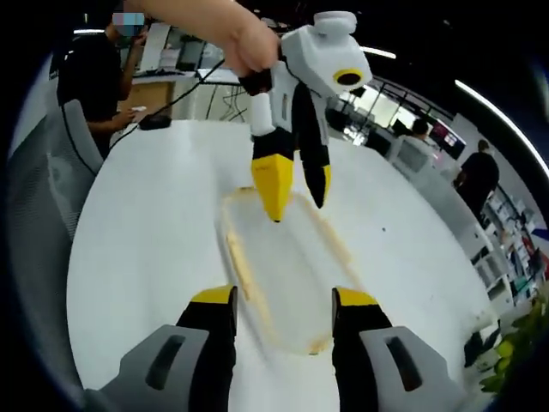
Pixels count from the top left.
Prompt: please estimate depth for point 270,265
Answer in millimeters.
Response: The depth is 224 millimeters.

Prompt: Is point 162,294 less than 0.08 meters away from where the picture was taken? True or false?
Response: False.

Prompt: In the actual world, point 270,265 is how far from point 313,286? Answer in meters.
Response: Looks like 0.06 meters.

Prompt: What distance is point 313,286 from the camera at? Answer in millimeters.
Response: 221 millimeters or so.

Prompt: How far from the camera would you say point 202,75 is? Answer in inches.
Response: About 18 inches.

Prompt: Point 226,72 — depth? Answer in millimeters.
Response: The camera is 572 millimeters from point 226,72.

